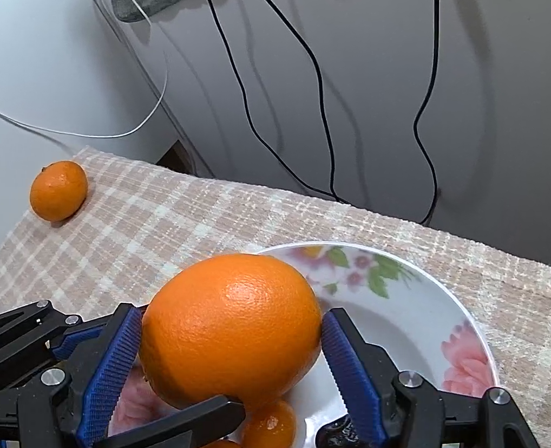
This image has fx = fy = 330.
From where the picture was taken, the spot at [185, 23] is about 36 centimeters away.
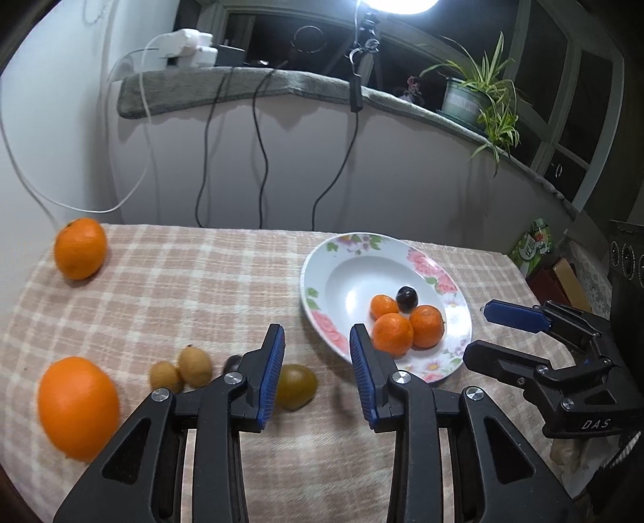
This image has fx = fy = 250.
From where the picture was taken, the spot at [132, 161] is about 34 centimeters away.
